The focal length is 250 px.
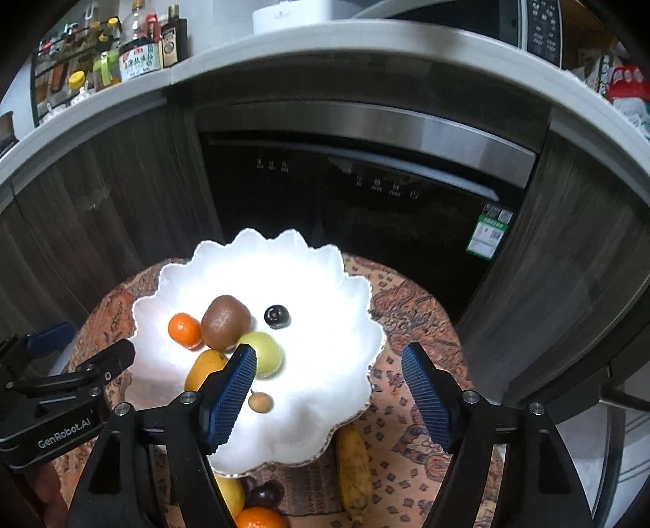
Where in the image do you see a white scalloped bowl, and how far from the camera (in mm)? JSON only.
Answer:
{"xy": [325, 366], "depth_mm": 259}

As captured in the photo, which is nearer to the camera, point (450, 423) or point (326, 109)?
point (450, 423)

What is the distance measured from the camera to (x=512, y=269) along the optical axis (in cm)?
31.3

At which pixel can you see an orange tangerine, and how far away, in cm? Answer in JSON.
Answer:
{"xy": [185, 330], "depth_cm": 24.7}

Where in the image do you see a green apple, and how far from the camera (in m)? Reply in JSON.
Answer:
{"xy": [264, 351], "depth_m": 0.238}

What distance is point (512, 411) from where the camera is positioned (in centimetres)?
6.2

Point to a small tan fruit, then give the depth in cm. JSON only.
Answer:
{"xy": [260, 402], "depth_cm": 21.8}

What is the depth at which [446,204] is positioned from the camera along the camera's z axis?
0.307m

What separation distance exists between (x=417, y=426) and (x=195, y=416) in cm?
23.0

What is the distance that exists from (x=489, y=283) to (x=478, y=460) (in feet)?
1.257

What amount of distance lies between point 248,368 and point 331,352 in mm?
173

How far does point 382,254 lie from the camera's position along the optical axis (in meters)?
0.430

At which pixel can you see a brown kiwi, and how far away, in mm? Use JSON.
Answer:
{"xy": [226, 322], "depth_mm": 248}

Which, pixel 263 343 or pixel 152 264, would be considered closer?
pixel 263 343

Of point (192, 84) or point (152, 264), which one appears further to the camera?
point (152, 264)

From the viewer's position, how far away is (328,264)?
300 millimetres

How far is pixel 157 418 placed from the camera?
0.062 meters

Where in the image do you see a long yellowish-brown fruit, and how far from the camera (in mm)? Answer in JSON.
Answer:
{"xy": [354, 471], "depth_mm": 172}

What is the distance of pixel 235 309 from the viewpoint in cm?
25.5

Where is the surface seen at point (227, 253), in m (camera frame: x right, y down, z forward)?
(-0.136, -0.036, 0.319)

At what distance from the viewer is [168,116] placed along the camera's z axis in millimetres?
366

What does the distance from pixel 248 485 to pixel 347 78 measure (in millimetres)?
479

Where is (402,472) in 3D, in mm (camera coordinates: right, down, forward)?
(73, 189, 184)
